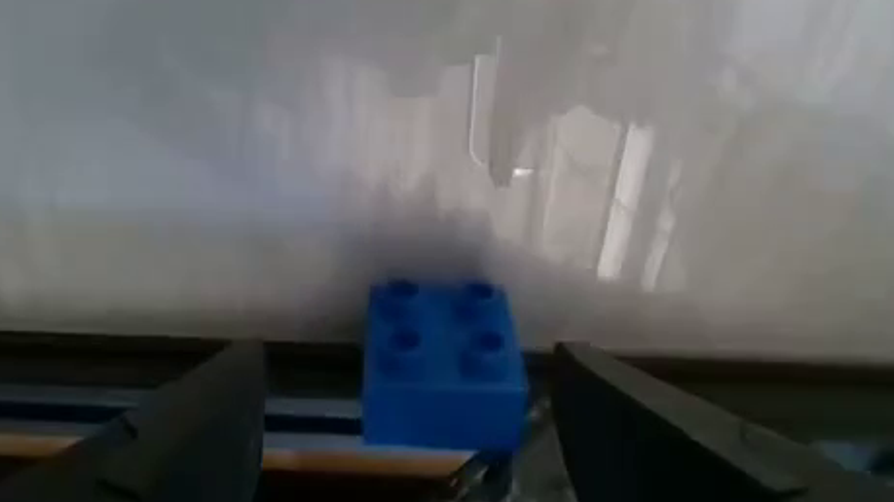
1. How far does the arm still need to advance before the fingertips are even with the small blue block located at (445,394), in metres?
approximately 0.013 m
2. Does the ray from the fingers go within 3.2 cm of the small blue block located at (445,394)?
yes
